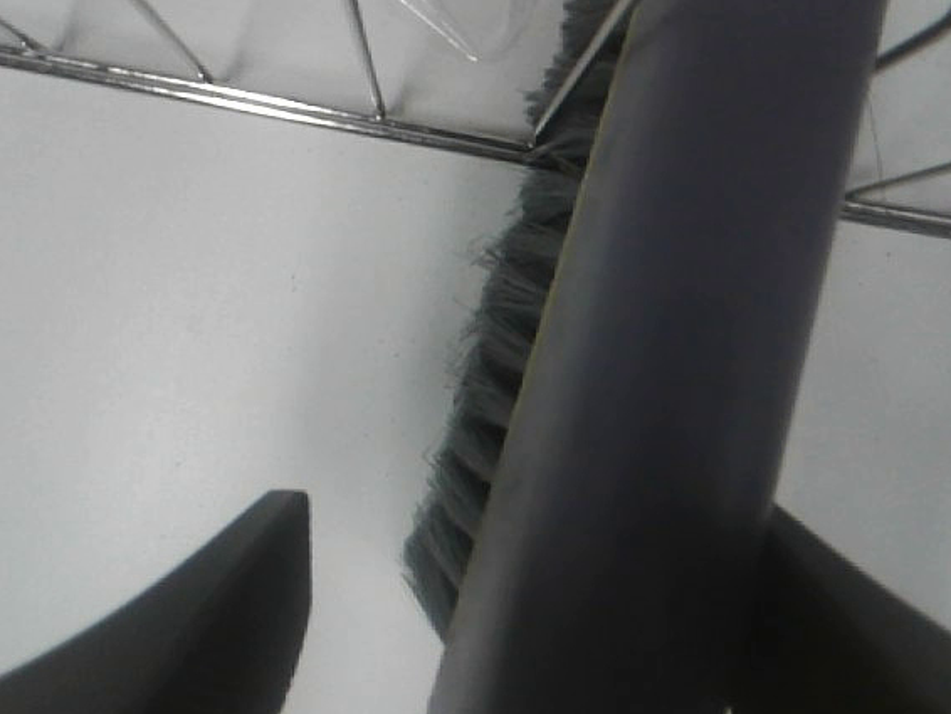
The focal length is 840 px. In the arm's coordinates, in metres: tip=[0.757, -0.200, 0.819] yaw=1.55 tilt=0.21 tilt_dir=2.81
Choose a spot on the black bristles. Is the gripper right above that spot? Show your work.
Black bristles: pixel (491, 378)
Spot straight below the gripper: (511, 548)
Gap right in the picture: about 0.002 m
Gap up in the picture: about 0.007 m
Picture right, in the arm's axes = (cos(yaw), sin(yaw)) = (cos(1.55), sin(1.55)) = (0.021, 1.000)
Picture up, in the arm's axes = (-sin(yaw), cos(yaw)) = (-1.000, 0.021)
Move = gap right * picture right + gap up * picture up = 0.002 * (0.021, 1.000) + 0.007 * (-1.000, 0.021) = (-0.007, 0.002) m
Target = tip + move = (0.757, -0.200) + (-0.007, 0.002) = (0.750, -0.198) m
Distance to move = sqrt((-0.007)^2 + 0.002^2) = 0.007 m
Lined up (within 0.02 m)? 0.007 < 0.02, so yes
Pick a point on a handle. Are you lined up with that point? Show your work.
Handle: pixel (677, 378)
Spot straight below the gripper: (511, 548)
Gap right in the picture: about 0.017 m
Gap up in the picture: about 0.028 m
Picture right, in the arm's axes = (cos(yaw), sin(yaw)) = (cos(1.55), sin(1.55)) = (0.021, 1.000)
Picture up, in the arm's axes = (-sin(yaw), cos(yaw)) = (-1.000, 0.021)
Move = gap right * picture right + gap up * picture up = 0.017 * (0.021, 1.000) + 0.028 * (-1.000, 0.021) = (-0.028, 0.018) m
Target = tip + move = (0.757, -0.200) + (-0.028, 0.018) = (0.729, -0.182) m
Distance to move = sqrt((-0.028)^2 + 0.018^2) = 0.033 m
Lined up (within 0.02 m)? 0.033 >= 0.02, so no
